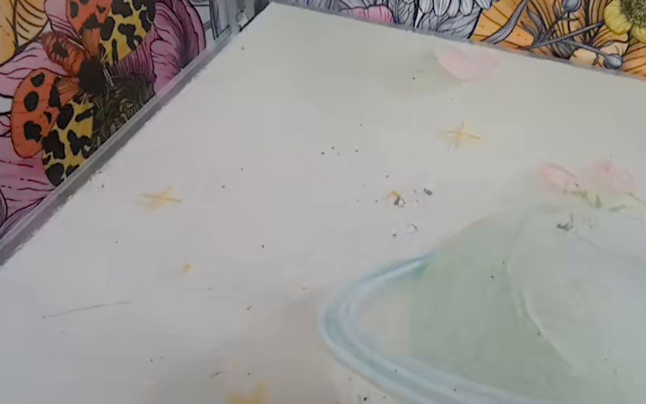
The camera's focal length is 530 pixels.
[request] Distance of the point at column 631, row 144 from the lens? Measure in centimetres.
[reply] 35.3 cm.
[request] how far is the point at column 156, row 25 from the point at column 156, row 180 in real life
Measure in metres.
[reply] 0.176 m or so.
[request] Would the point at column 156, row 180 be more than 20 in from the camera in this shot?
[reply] Nope
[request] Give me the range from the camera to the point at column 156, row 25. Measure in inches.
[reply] It's about 17.7 in away.
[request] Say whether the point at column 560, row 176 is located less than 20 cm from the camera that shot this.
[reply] Nope
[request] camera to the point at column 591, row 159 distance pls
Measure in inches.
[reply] 13.4 in, roughly.
